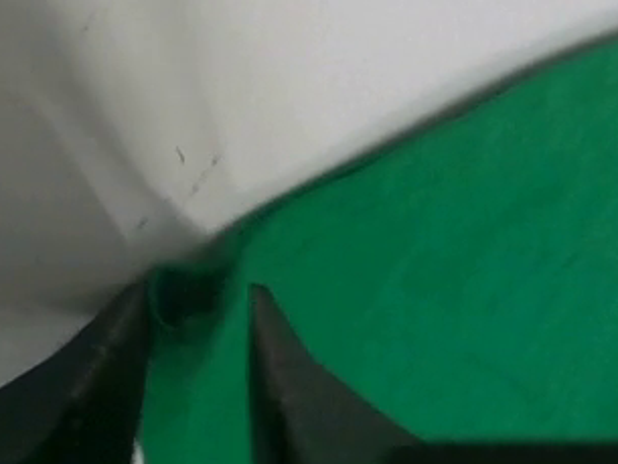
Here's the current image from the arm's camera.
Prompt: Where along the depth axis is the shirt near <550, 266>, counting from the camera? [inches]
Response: 10.4 inches

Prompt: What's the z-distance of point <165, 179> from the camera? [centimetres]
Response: 13.7 centimetres

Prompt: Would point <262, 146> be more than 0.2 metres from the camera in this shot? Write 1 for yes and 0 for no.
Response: 0

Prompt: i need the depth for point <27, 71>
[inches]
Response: 4.2 inches

